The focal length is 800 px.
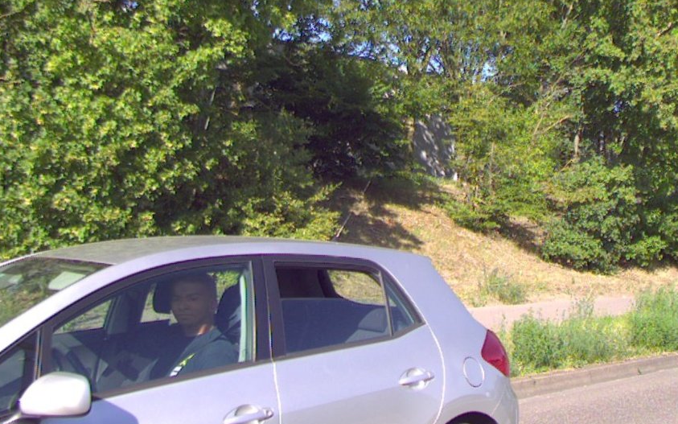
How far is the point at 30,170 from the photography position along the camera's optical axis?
31.6 ft

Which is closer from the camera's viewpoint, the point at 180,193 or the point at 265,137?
the point at 180,193

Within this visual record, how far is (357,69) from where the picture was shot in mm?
17602

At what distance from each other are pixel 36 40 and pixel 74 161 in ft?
6.13

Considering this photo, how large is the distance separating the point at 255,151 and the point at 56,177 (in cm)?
340

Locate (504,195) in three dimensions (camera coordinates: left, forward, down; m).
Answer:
(-3.78, 18.21, -0.36)

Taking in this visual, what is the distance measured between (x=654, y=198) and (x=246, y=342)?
18.9m

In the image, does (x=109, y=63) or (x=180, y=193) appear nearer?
(x=109, y=63)

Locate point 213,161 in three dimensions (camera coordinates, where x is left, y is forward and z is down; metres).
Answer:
(2.04, 13.06, -0.79)

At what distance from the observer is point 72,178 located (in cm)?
1011

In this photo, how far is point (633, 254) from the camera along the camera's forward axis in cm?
2010

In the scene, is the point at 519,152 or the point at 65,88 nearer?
the point at 65,88

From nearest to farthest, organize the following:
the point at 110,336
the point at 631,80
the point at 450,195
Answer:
the point at 110,336 → the point at 631,80 → the point at 450,195

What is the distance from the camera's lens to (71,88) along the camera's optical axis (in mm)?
10356

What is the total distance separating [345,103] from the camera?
1665 centimetres

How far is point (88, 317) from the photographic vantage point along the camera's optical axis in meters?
2.75

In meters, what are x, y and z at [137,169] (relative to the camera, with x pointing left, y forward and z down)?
(2.56, 10.16, -0.51)

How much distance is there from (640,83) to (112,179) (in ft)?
36.9

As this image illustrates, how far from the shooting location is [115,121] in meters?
9.58

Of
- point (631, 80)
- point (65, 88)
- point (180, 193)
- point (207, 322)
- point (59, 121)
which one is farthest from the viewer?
point (631, 80)

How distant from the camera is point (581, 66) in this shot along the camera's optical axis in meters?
18.4

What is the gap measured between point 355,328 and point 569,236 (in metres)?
14.5

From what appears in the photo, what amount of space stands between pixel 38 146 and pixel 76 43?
4.38 ft
